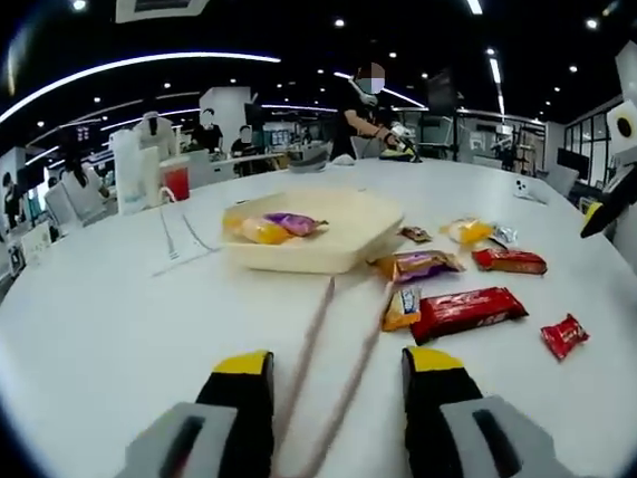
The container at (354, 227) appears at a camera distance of 27.9 cm.
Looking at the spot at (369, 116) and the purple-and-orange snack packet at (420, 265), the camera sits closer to the purple-and-orange snack packet at (420, 265).
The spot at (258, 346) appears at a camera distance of 13.1 cm.
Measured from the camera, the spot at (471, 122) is 432.5 cm away.
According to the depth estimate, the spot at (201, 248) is 27.4 cm from the camera.
